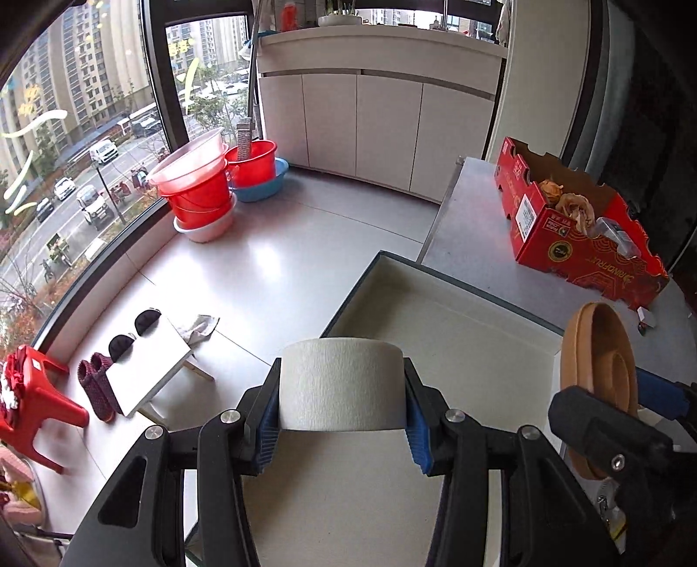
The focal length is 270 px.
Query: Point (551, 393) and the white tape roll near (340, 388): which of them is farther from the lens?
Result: Given point (551, 393) and the white tape roll near (340, 388), the farther one from the lens is point (551, 393).
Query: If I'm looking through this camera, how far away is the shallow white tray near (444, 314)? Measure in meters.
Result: Looking through the camera, the shallow white tray near (444, 314) is about 0.230 meters away.
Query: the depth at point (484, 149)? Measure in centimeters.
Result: The estimated depth of point (484, 149) from the camera is 83.3 centimeters.
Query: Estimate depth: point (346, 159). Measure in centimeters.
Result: From the viewpoint of this photo, point (346, 159) is 121.0 centimeters away.
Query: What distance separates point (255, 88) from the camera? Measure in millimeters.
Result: The camera sees point (255, 88) at a depth of 984 millimeters.
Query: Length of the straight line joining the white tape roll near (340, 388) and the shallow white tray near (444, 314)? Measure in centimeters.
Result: The white tape roll near (340, 388) and the shallow white tray near (444, 314) sit about 17.8 centimeters from each other.
